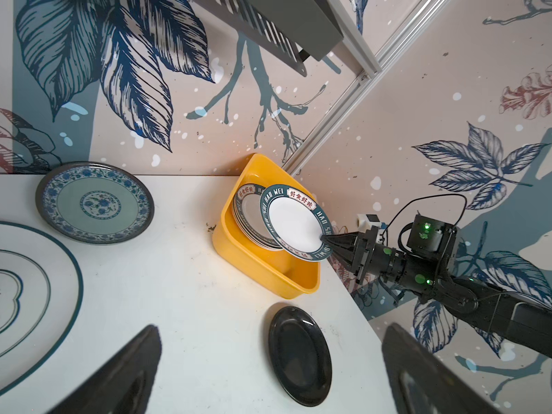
Can you tell how far the spot at x=306, y=96 is from the camera (centimeters)?

59.5 centimetres

For this image, determine the depth of the spot at x=336, y=298. Report lengths in centimeters.

62.3 centimetres

Depth of the spot at x=422, y=159 minus depth of the spot at x=60, y=229 (centimeters)?

28.4 centimetres

what is distance of the spot at x=319, y=180 to the camera
Report lengths in centimeters.

77.2 centimetres

How far from the camera would you say the spot at x=10, y=295 is (centimeters)?

24.7 centimetres

